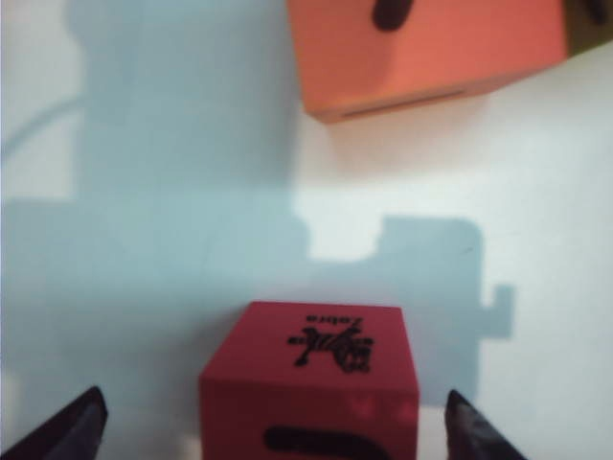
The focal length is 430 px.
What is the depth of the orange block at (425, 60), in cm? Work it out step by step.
True span ≈ 4.9 cm
Edge pixels: (297, 60), (561, 60)
Span in pixels = 561 - 297 = 264 px
Distance from the camera = focal length × true span / span in pixels = 430 × 4.9 / 264 = 8.0 cm
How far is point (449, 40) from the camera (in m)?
0.081
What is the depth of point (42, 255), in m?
0.157
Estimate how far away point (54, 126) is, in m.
0.147
